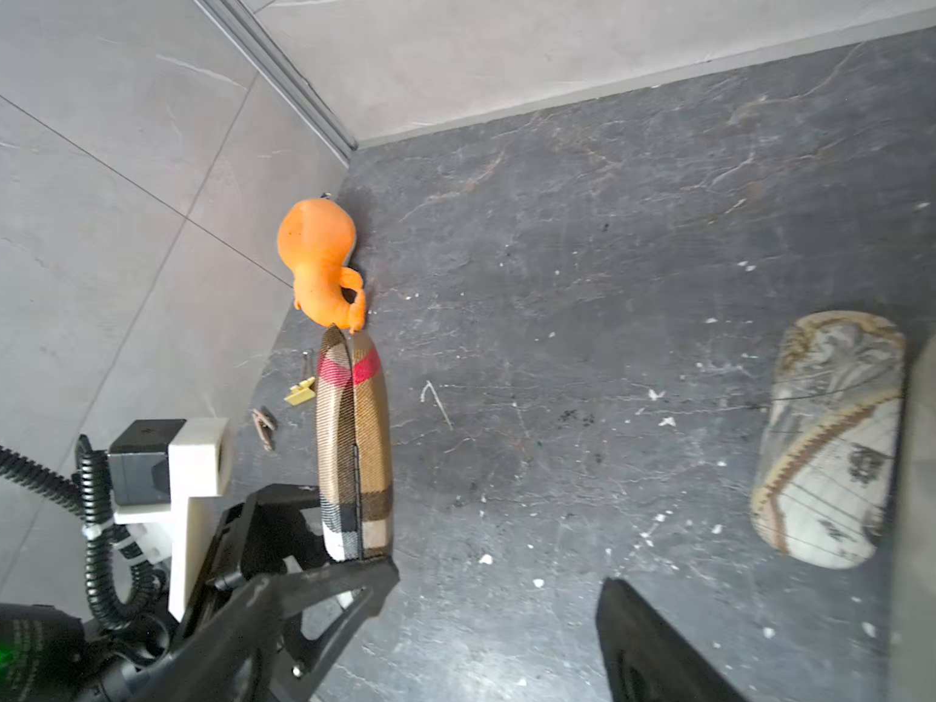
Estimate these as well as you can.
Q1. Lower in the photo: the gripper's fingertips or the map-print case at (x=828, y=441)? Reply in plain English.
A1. In the photo, the gripper's fingertips appear lower than the map-print case at (x=828, y=441).

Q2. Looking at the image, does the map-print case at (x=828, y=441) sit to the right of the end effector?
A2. Yes.

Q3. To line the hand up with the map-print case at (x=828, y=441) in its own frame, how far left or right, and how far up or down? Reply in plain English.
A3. Move the gripper 240 millimetres right and 67 millimetres down.

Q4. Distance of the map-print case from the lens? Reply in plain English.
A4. 256 millimetres or so.

